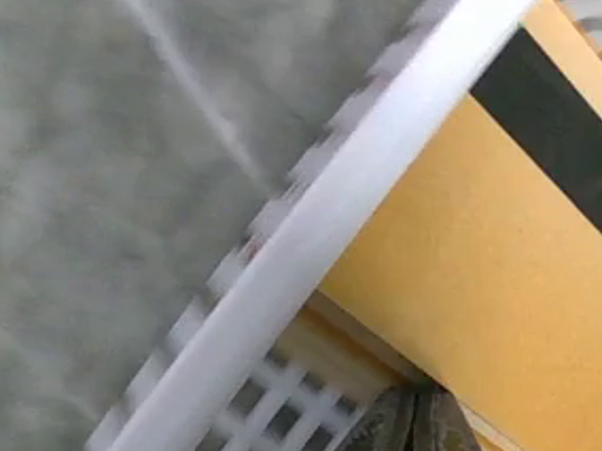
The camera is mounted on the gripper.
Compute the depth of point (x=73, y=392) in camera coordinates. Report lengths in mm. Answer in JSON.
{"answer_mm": 139}

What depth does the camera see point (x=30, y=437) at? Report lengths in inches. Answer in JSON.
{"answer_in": 5.5}

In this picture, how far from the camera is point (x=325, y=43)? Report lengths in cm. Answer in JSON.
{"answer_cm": 14.1}

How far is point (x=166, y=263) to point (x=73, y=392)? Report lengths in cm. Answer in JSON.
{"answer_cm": 2.3}

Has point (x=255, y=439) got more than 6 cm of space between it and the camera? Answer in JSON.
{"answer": true}

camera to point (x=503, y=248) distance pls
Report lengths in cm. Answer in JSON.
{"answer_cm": 14.0}

